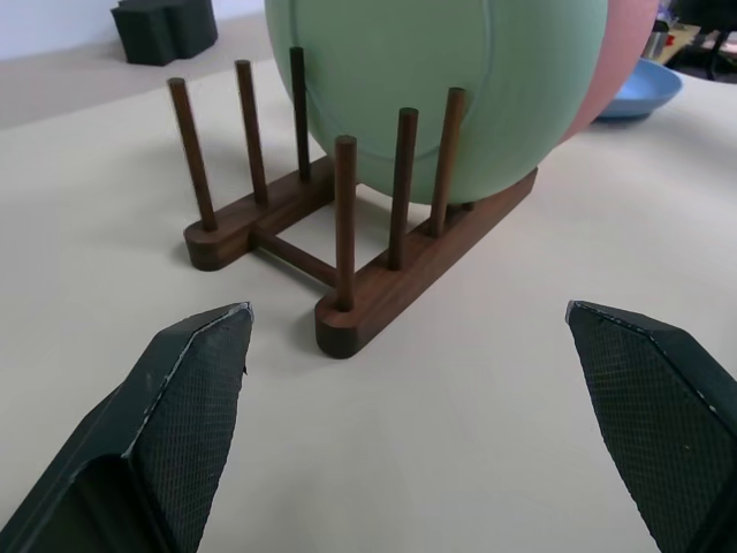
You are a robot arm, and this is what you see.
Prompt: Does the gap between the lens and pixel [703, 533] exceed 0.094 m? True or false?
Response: false

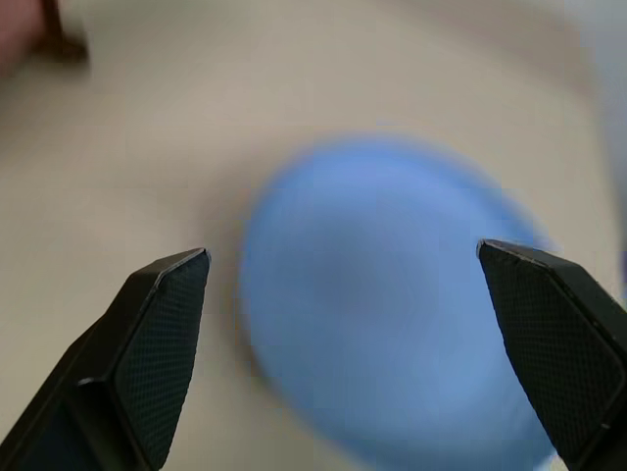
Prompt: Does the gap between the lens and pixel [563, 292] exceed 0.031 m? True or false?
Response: true

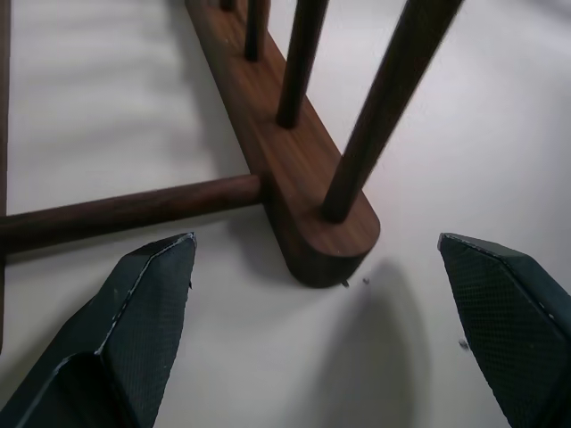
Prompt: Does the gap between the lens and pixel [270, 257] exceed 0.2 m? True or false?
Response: false

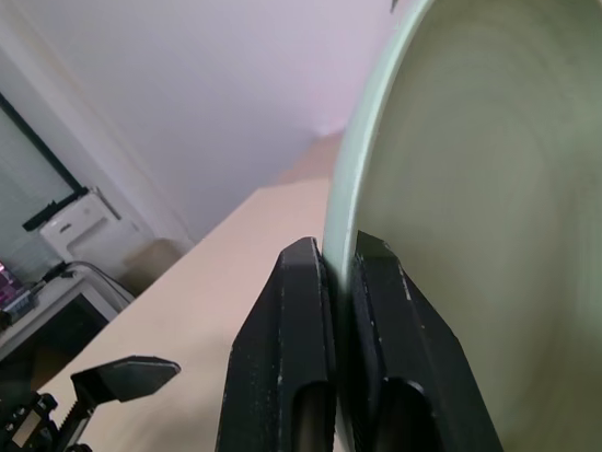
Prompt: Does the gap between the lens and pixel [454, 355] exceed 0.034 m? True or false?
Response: true

